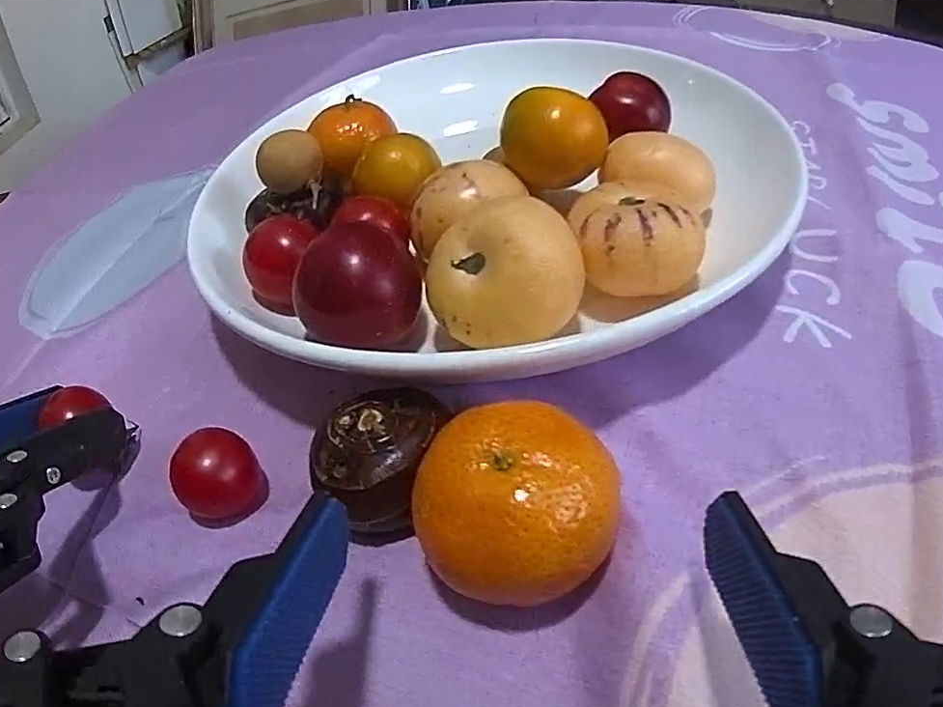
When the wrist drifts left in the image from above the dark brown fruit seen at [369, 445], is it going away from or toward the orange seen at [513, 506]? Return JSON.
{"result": "away from"}
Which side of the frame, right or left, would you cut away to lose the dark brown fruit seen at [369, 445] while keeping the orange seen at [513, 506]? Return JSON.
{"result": "left"}
